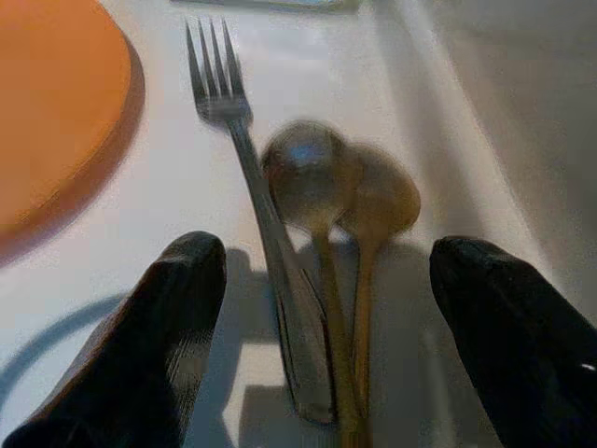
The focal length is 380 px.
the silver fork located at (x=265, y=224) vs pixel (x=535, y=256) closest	Pixel (x=535, y=256).
